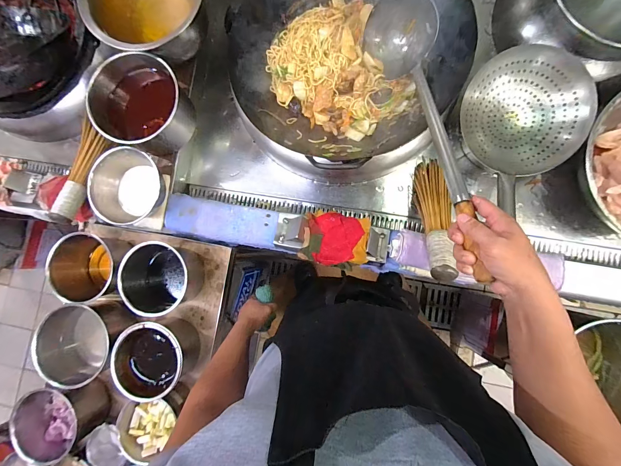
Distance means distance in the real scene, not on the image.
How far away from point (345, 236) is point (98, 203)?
571 millimetres

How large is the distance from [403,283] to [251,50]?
118.0cm

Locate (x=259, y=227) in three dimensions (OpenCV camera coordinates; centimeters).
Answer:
(-11.9, -1.2, 68.5)

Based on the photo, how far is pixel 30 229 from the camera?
1205 mm

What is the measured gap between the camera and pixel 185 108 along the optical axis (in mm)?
700

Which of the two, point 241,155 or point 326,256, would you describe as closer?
point 326,256

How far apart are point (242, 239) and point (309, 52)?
0.42 meters

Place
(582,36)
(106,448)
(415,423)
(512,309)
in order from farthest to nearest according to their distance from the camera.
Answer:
1. (106,448)
2. (582,36)
3. (512,309)
4. (415,423)

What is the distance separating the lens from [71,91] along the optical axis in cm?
73.0

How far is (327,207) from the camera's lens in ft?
2.42

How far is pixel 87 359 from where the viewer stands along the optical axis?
2.348 ft

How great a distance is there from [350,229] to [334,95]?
28.1 cm

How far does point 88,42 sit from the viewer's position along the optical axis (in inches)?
26.88

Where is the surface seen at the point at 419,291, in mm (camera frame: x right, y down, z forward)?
(523, 280, 1403)

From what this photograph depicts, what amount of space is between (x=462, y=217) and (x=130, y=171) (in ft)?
2.38

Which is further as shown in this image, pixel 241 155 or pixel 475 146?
pixel 241 155

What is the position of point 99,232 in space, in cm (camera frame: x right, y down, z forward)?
(-55.0, -0.1, 75.6)

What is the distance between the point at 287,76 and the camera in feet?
1.97

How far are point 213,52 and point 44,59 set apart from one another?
0.37 meters

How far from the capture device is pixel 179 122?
70.5 centimetres

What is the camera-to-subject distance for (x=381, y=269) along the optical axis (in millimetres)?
698

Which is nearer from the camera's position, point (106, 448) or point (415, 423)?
point (415, 423)

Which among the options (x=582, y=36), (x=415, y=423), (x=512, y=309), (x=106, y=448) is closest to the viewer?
(x=415, y=423)
